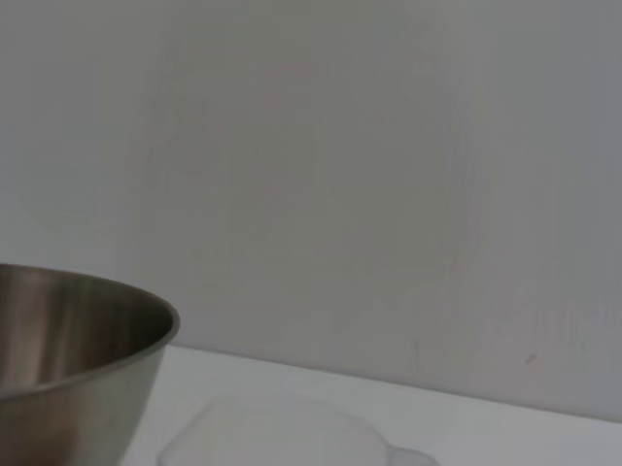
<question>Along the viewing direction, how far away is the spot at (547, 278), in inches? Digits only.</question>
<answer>17.6</answer>
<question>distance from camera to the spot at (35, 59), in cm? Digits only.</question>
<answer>49.7</answer>
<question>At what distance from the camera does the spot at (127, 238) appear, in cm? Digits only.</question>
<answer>51.0</answer>
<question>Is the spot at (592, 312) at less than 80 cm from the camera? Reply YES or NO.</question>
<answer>YES</answer>
